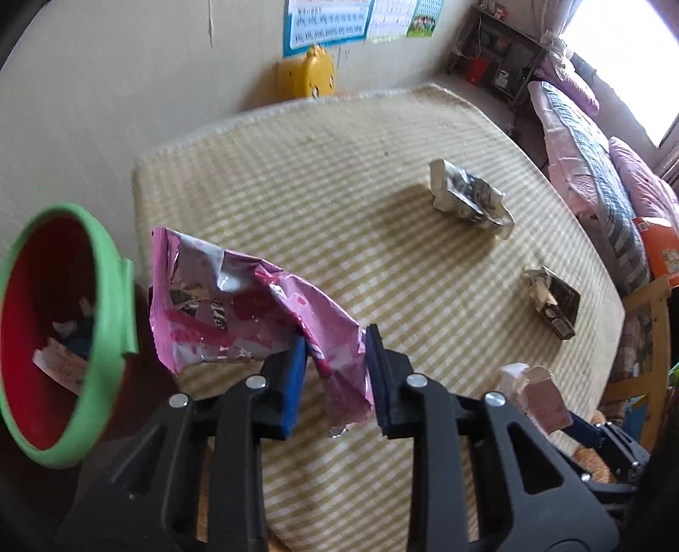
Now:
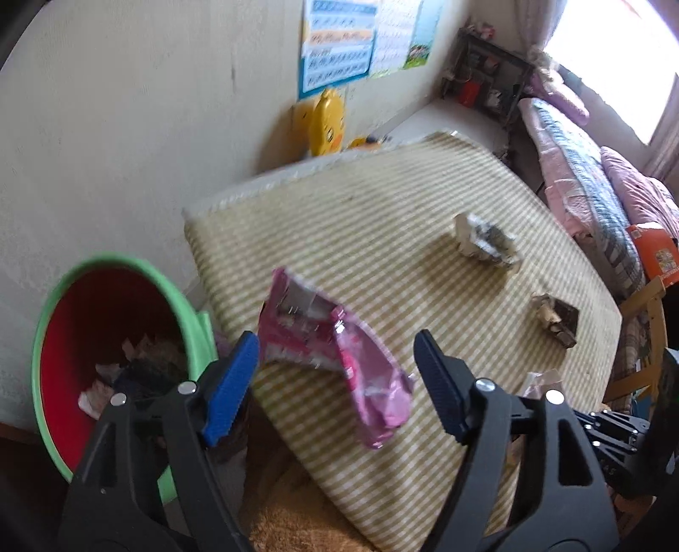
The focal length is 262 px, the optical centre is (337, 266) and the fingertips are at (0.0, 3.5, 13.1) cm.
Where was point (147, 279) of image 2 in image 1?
[85, 229]
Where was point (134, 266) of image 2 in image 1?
[78, 217]
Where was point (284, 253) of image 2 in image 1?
[219, 196]
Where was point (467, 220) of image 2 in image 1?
[444, 165]
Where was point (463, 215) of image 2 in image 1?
[440, 161]
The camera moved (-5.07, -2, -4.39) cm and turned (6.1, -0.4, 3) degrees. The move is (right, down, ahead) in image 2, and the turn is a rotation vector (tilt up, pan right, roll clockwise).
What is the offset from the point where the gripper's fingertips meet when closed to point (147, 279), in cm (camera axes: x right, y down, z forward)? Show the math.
In image 1: (85, 229)
Lens distortion: too large to triangulate
Estimated depth ~ 18.9 cm
Right of the camera ~ -17.0 cm
Down from the camera ~ 1.1 cm
From the fingertips = (right, down, depth) - fingertips = (-17.0, 1.1, 18.9) - (0.0, 3.5, 13.1) = (-17.0, -2.4, 5.8) cm
Between the fingers? no
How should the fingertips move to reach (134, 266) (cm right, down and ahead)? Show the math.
In image 1: (78, 217)
Lens distortion: too large to triangulate
Estimated depth ~ 18.8 cm
Right of the camera ~ -18.7 cm
Down from the camera ~ 0.0 cm
From the fingertips = (right, down, depth) - fingertips = (-18.7, 0.0, 18.8) - (0.0, 3.5, 13.1) = (-18.7, -3.5, 5.7) cm
Between the fingers? no
